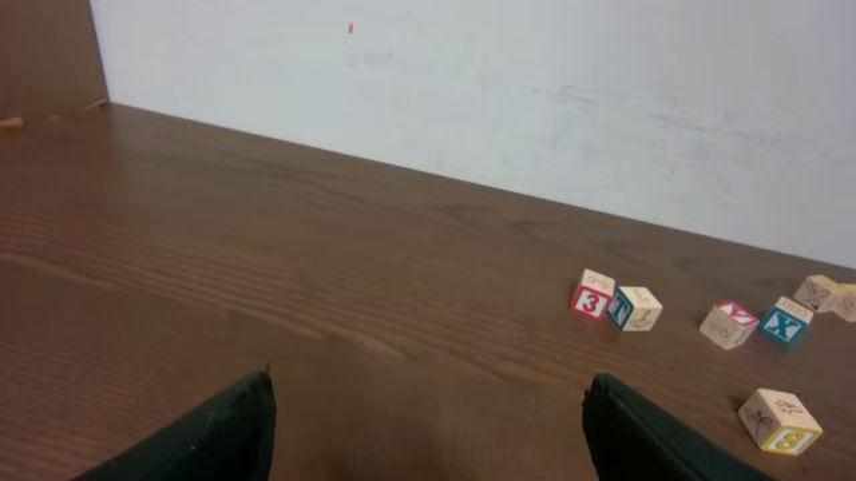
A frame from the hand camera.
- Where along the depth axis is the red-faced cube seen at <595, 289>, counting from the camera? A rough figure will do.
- 39 centimeters
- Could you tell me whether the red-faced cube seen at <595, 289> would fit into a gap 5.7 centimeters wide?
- yes
